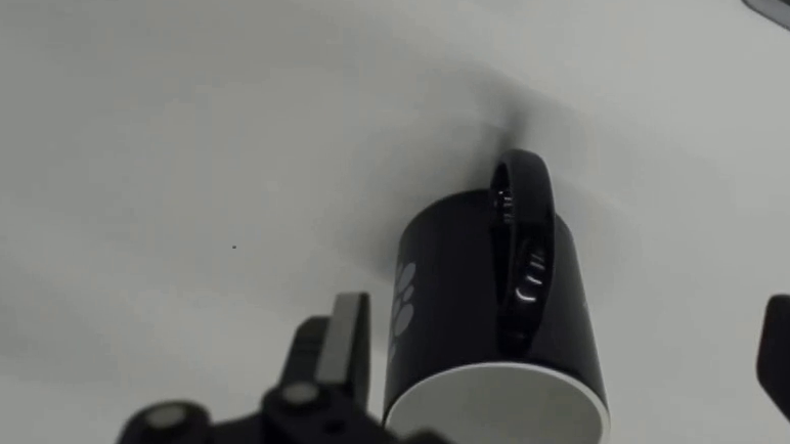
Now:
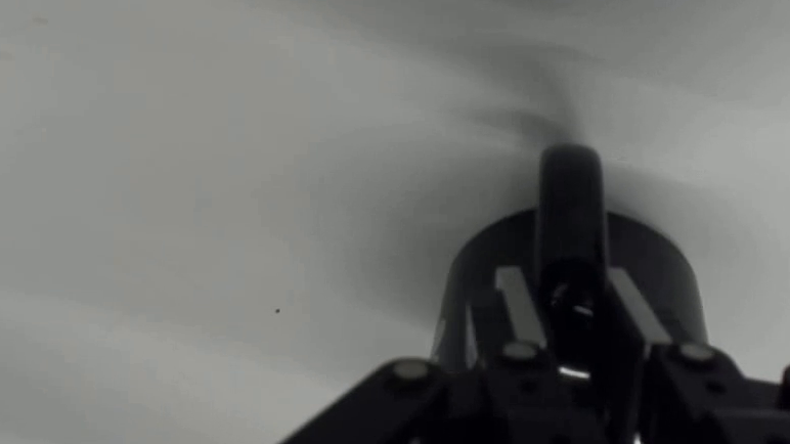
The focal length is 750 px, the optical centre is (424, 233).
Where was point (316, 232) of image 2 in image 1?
[315, 191]
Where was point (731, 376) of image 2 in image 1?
on the gripper
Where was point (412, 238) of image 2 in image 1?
[387, 204]
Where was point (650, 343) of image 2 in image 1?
on the gripper
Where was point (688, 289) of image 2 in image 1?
[578, 261]
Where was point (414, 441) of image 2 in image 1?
on the gripper
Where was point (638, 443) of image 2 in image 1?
on the gripper
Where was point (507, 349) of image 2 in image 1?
on the gripper
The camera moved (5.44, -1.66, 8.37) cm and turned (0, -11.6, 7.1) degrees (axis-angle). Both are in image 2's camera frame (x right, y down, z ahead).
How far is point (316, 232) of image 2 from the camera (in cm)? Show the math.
In image 1: (315, 191)
Lens distortion: small
With the camera's turn undone = (315, 191) rotated by (0, 11.6, -7.1) degrees = (463, 196)
Parallax in x = 463 - 316 = 147 px
Pixels from centre = 463 - 424 = 39 px
Depth = (focal length · move right - pixels from centre · move ahead) / parallax = (750 · 5.44 - 39 · 8.37) / 147 = (4080 - 326.43) / 147 = 3753.57 / 147 = 25.5 cm
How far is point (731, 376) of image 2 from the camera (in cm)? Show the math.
In image 1: it moves with the camera, so can't triangulate
Depth ≈ 12.3 cm
